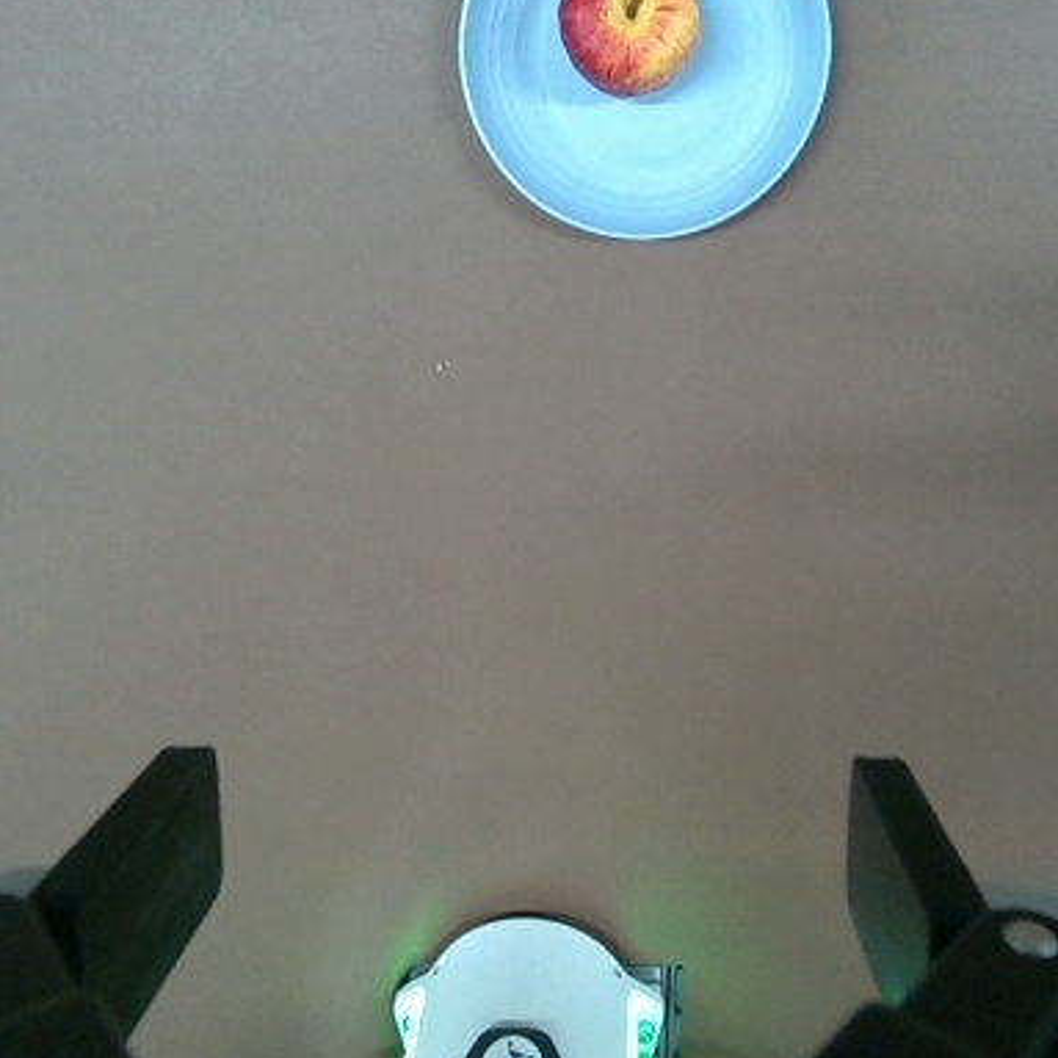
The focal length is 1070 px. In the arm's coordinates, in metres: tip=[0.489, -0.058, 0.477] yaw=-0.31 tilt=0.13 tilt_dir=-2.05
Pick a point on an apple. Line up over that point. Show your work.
Apple: at (628, 15)
Spot straight below the gripper: (602, 346)
Error right in the picture ≈ 0.017 m
Error up in the picture ≈ 0.177 m
Picture right, in the arm's axes = (cos(yaw), sin(yaw)) = (cos(-0.31), sin(-0.31)) = (0.952, -0.305)
Picture up, in the arm's axes = (-sin(yaw), cos(yaw)) = (0.305, 0.952)
Move = error right * picture right + error up * picture up = 0.017 * (0.952, -0.305) + 0.177 * (0.305, 0.952) = (0.070, 0.163) m
Target = tip + move = (0.489, -0.058) + (0.070, 0.163) = (0.559, 0.105) m
Distance to move = sqrt(0.070^2 + 0.163^2) = 0.177 m
Lined up before moving (within 0.02 m)? 0.177 >= 0.02, so no
